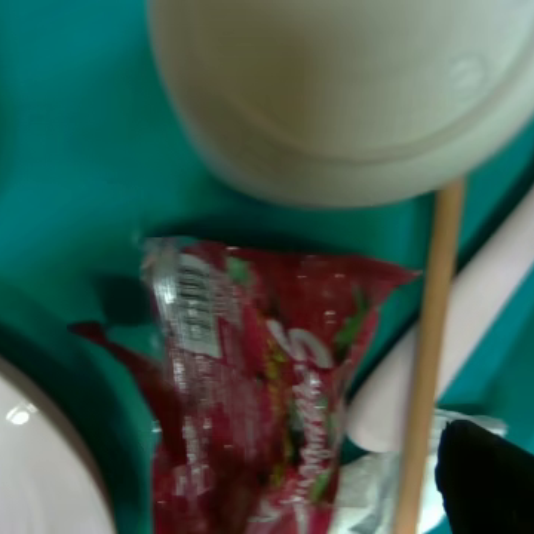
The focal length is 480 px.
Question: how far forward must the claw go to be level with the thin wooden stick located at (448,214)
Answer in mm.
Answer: 56 mm

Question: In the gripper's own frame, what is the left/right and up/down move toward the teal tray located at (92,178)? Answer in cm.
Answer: 3.7 cm to the left, 3.1 cm up

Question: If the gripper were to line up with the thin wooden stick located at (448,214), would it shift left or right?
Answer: right

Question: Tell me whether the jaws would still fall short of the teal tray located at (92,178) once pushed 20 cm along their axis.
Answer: no

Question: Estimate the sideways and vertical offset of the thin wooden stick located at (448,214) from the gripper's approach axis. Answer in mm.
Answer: 67 mm to the right, 27 mm up

